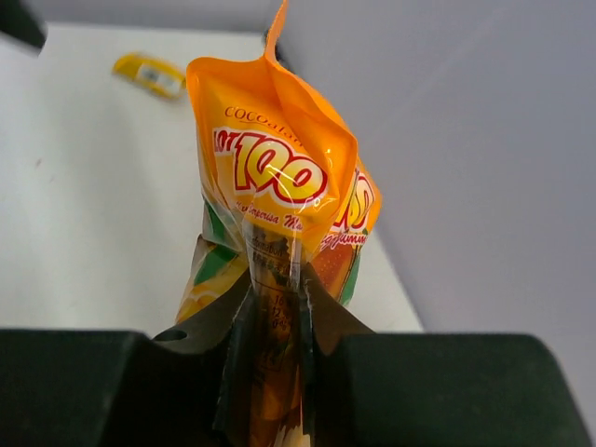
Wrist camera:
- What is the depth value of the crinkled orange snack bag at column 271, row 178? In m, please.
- ~0.121 m
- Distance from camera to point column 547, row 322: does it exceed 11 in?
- yes
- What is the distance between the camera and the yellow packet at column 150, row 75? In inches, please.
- ~22.9 in
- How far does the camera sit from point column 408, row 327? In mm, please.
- ~634 mm
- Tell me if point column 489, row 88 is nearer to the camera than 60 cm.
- yes
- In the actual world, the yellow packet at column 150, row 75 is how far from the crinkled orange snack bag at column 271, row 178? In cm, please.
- ~56.2 cm
